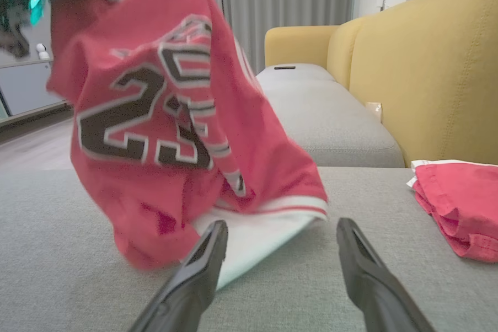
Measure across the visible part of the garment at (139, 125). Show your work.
True size ≈ 14.0 cm
Edge pixels: (71, 148), (259, 86)
Size in the image = √((259 − 71)² + (148 − 86)²) = 198 px
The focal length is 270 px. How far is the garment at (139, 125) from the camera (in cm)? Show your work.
Distance from the camera = focal length × true size ÷ size in the image = 270 × 14.0 ÷ 198 = 19.1 cm
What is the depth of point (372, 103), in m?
0.959
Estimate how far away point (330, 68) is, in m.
2.102
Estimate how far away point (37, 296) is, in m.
0.208
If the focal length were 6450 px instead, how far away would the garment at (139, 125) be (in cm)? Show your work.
Distance from the camera = focal length × true size ÷ size in the image = 6450 × 14.0 ÷ 198 = 456.1 cm
